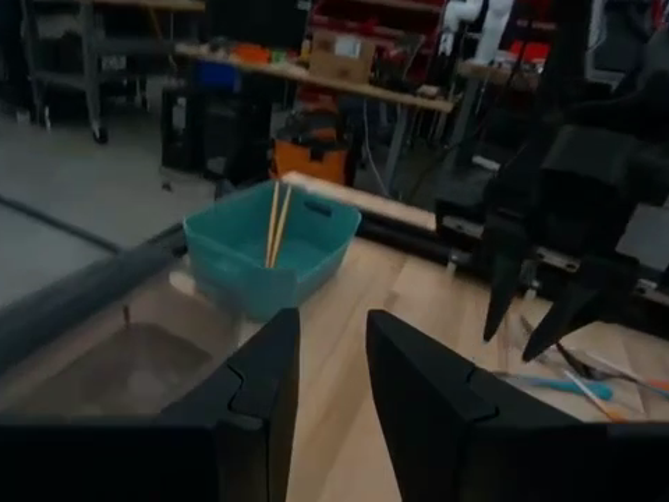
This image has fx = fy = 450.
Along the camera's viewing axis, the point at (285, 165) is 2740 mm out.
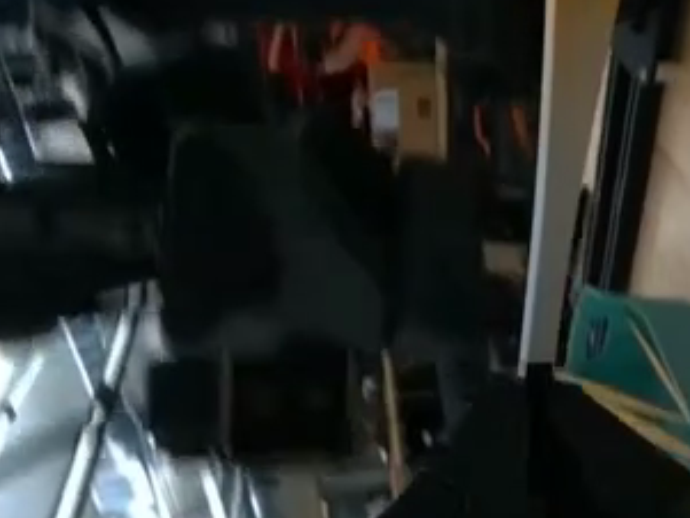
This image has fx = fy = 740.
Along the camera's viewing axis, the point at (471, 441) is 80 mm out.
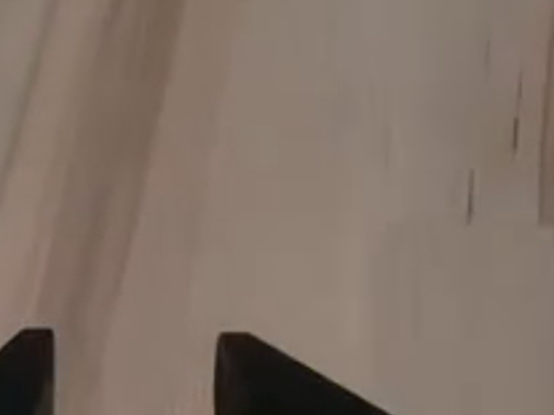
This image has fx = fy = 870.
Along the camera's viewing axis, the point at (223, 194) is 259 mm out.
